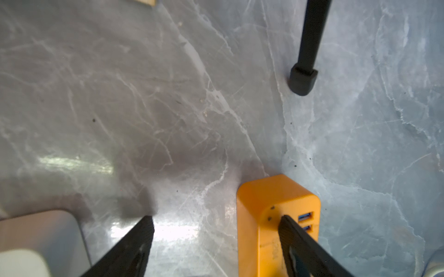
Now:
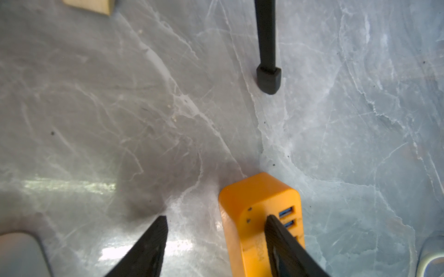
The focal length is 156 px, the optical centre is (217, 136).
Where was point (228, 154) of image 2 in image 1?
[253, 152]
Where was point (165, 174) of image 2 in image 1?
[192, 167]
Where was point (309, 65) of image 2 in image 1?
[342, 68]
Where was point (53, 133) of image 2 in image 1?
[94, 120]
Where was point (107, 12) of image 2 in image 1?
[151, 3]
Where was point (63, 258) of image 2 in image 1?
[97, 236]
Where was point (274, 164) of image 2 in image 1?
[295, 165]
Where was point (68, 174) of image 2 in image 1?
[105, 160]
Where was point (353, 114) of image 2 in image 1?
[380, 120]
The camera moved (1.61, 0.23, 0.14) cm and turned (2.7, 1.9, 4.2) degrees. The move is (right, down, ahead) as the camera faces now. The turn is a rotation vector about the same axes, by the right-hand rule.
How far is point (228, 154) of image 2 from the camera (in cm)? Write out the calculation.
In image 1: (253, 152)
Lens distortion: small
Corrected for the turn = (253, 152) rotated by (-2.7, -1.9, -4.2) degrees = (249, 157)
Parallax in x = 249 − 228 = 21 px
Pixels from centre = 249 − 217 = 32 px
Depth = (focal length × move right − pixels from centre × move ahead) ÷ parallax = (156 × 1.61 − 32 × 0.14) ÷ 21 = (251.16 − 4.48) ÷ 21 = 246.68 ÷ 21 = 11.7 cm
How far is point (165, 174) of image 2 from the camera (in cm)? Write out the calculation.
In image 1: (192, 167)
Lens distortion: small
Corrected for the turn = (192, 167) rotated by (-2.7, -1.9, -4.2) degrees = (189, 177)
Parallax in x = 189 − 165 = 24 px
Pixels from centre = 189 − 217 = -28 px
Depth = (focal length × move right − pixels from centre × move ahead) ÷ parallax = (156 × 1.61 − (-28) × 0.14) ÷ 24 = (251.16 − (-3.92)) ÷ 24 = 255.08 ÷ 24 = 10.6 cm
